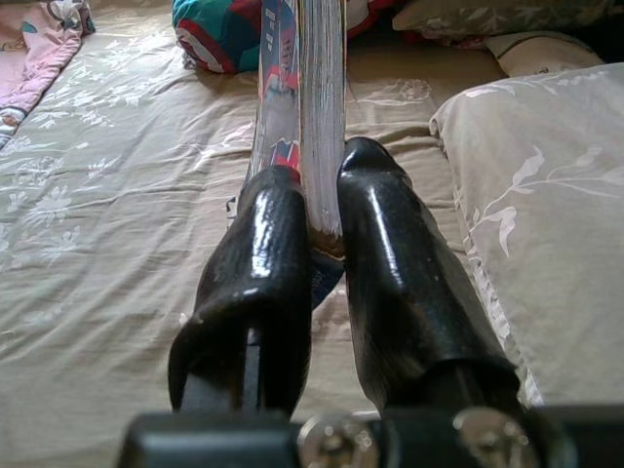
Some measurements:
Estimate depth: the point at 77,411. 41.1 cm.
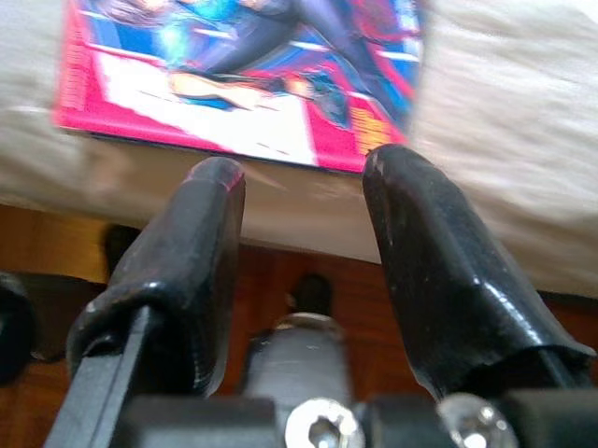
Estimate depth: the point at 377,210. 9.2 cm.
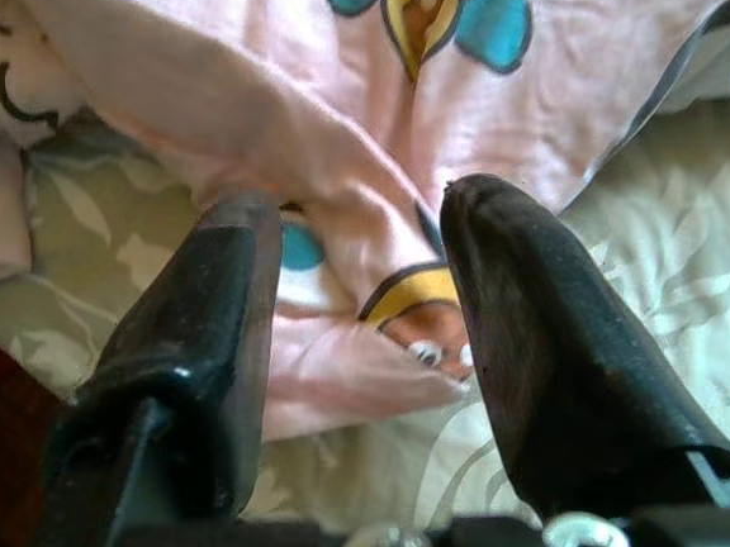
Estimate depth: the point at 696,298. 25.3 cm.
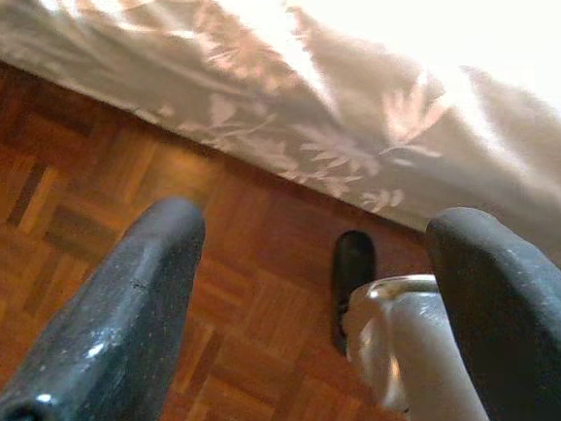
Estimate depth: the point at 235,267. 70.2 cm.
